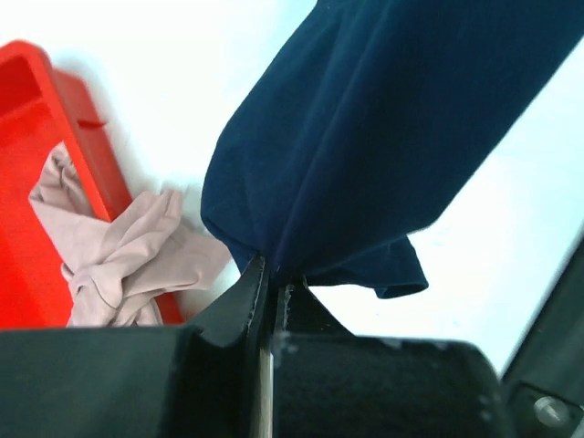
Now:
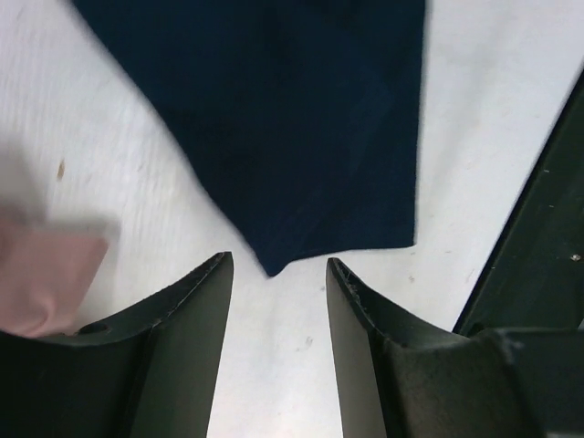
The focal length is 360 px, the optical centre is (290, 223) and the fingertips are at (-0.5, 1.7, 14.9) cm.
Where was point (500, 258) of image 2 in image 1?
[547, 323]
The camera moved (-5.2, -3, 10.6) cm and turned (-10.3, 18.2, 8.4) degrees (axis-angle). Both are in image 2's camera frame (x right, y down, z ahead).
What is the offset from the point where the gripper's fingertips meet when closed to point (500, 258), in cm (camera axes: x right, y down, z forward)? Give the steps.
Match in image 1: (547, 323)
Lens distortion: small
Corrected for the turn = (547, 323) rotated by (10.3, -18.2, -8.4) degrees = (404, 222)
Shift in x = 404 - 500 = -96 px
Pixels from centre = 404 - 290 = 114 px
Depth = (focal length * move right - pixels from centre * move ahead) / shift = (360 * (-5.2) - 114 * 10.6) / (-96) = (-1872 - 1208.4) / (-96) = -3080.4 / (-96) = 32.1 cm
Right of the camera ~ 19.0 cm
Down from the camera ~ 3.2 cm
Offset = (right, down, depth) - fingertips = (19.0, 3.2, 32.1) - (-0.5, 1.7, 14.9) = (19.5, 1.5, 17.2) cm
Between the fingers? no
